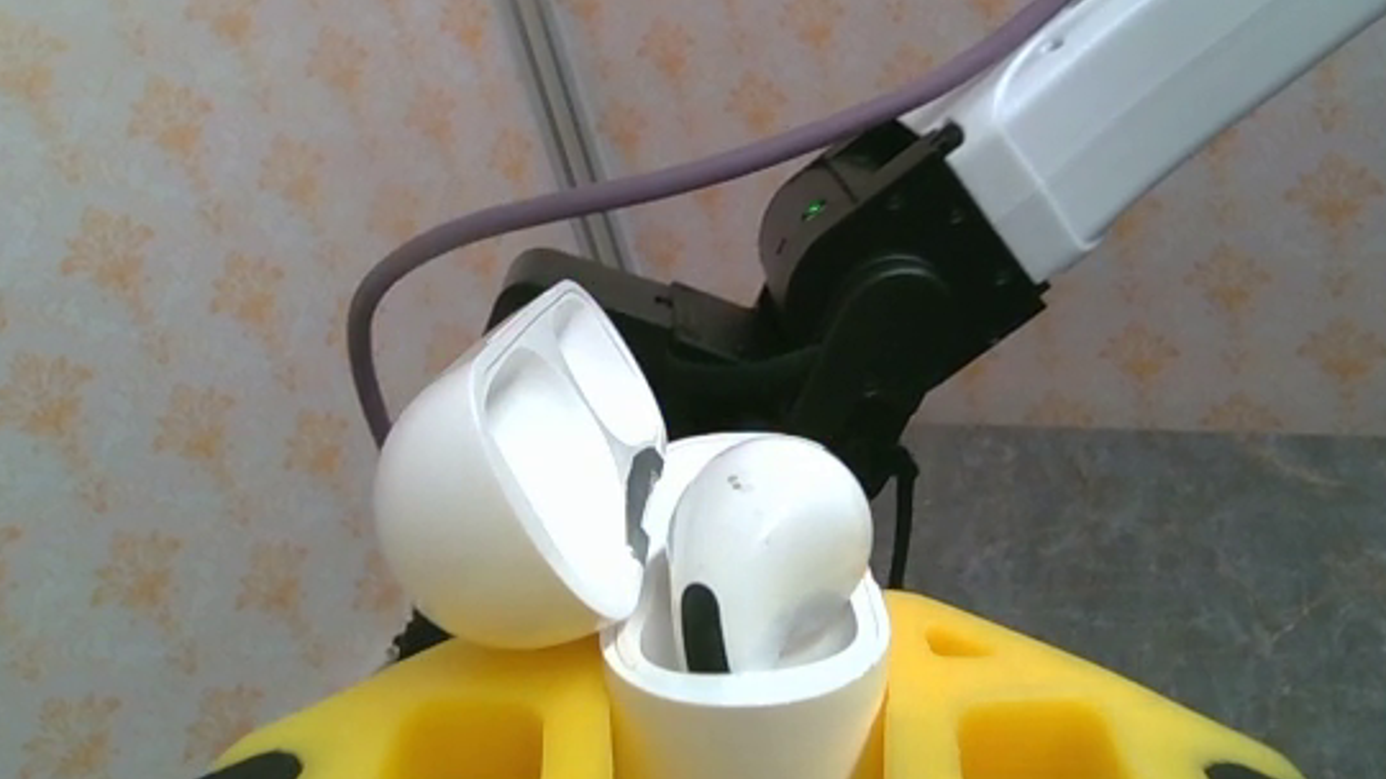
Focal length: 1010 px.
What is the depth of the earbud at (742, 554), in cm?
7.7
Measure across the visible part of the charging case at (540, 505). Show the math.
Physical span ≈ 2.1 cm
Edges: (449, 368), (618, 622)
Span in pixels = √((618 − 449)² + (622 − 368)²) = 305 px
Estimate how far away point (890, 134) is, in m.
0.301
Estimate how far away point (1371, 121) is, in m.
0.656
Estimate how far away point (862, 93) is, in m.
0.815
